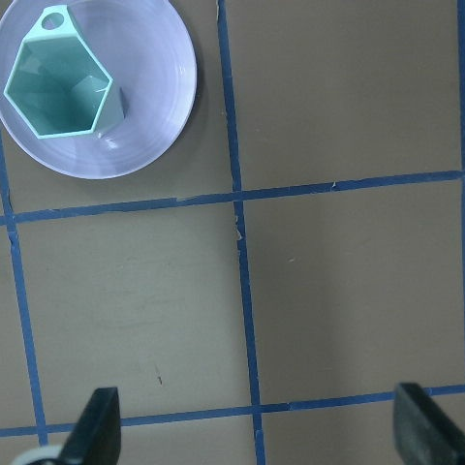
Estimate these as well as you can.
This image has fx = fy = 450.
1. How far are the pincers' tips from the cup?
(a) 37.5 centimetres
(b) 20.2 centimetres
(a) 37.5 centimetres
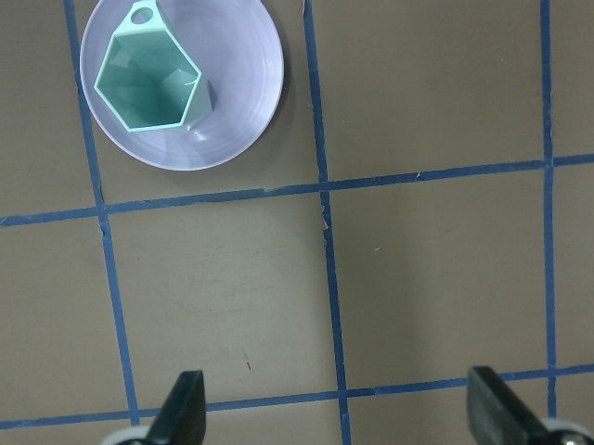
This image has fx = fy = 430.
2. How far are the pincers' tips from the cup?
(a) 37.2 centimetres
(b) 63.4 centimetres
(a) 37.2 centimetres
